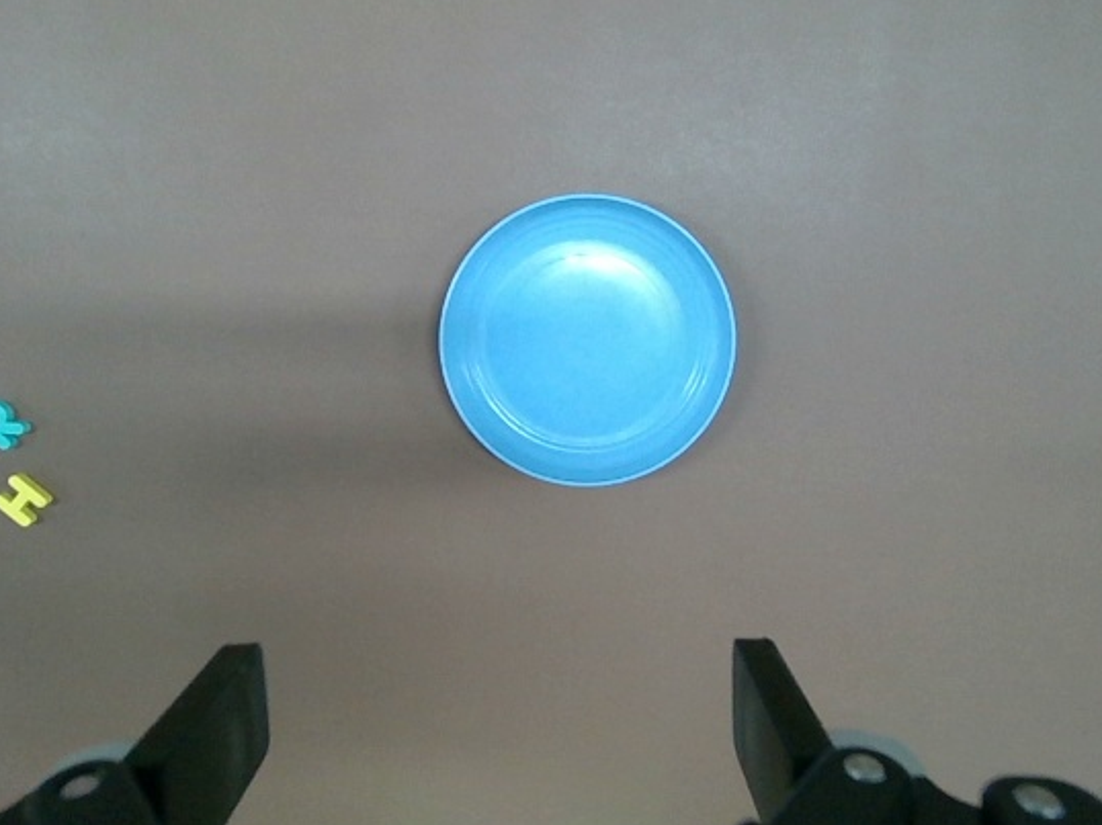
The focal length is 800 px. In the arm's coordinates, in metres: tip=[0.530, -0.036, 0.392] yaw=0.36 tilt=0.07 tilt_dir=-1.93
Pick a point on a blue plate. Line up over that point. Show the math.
Blue plate: pixel (590, 338)
Spot straight below the gripper: (559, 353)
Error right in the picture ≈ 0.022 m
Error up in the picture ≈ 0.010 m
Picture right, in the arm's axes = (cos(yaw), sin(yaw)) = (cos(0.36), sin(0.36)) = (0.936, 0.352)
Picture up, in the arm's axes = (-sin(yaw), cos(yaw)) = (-0.352, 0.936)
Move = error right × picture right + error up × picture up = 0.022 × (0.936, 0.352) + 0.010 × (-0.352, 0.936) = (0.017, 0.017) m
New position = tip + move = (0.530, -0.036) + (0.017, 0.017) = (0.547, -0.019) m
Length of the move = √(0.017² + 0.017²) = 0.024 m
Already lined up (within 0.02 m)? 0.024 ≥ 0.02, so no
